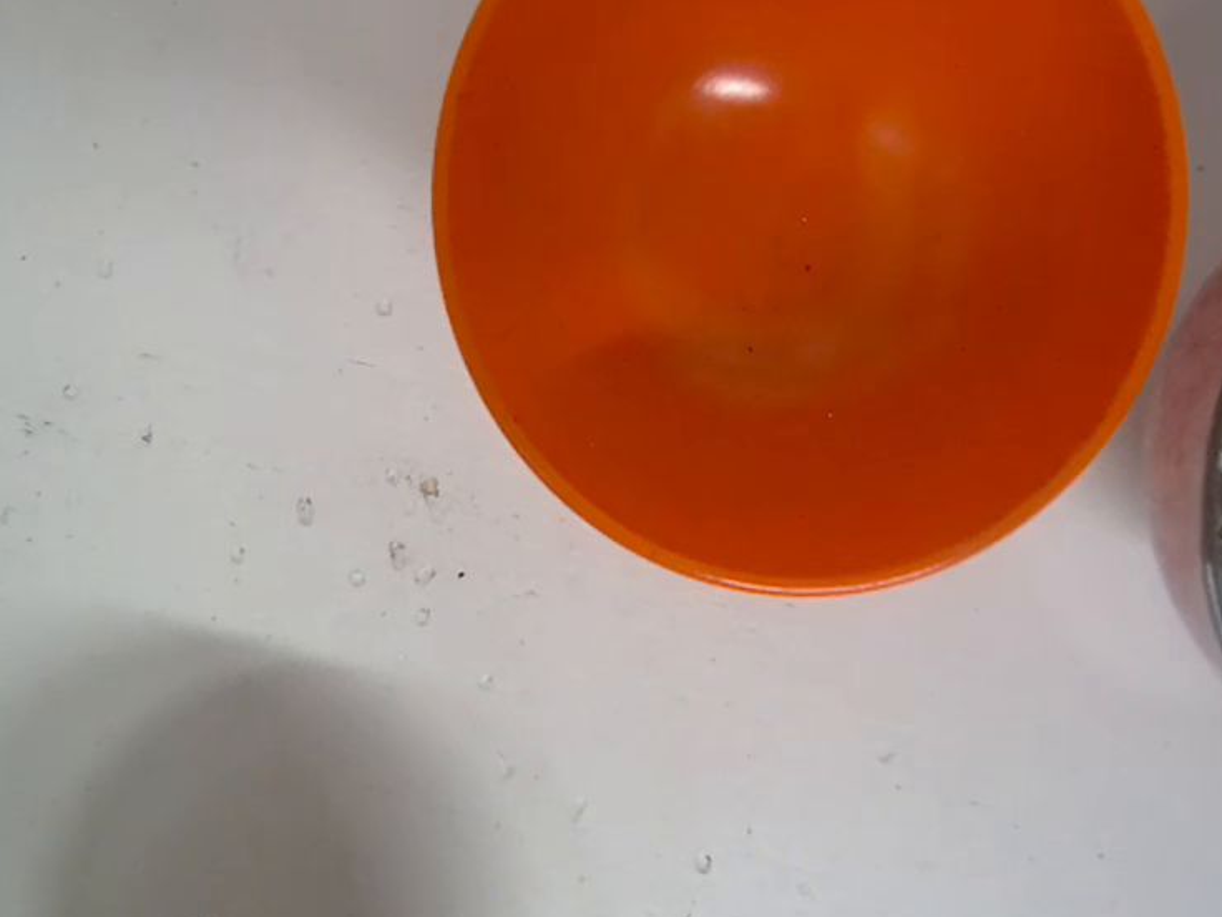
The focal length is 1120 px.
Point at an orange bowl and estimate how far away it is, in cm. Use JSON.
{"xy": [812, 120], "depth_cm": 21.7}
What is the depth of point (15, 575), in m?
0.24
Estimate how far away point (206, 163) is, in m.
0.24
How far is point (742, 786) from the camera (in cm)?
24.6
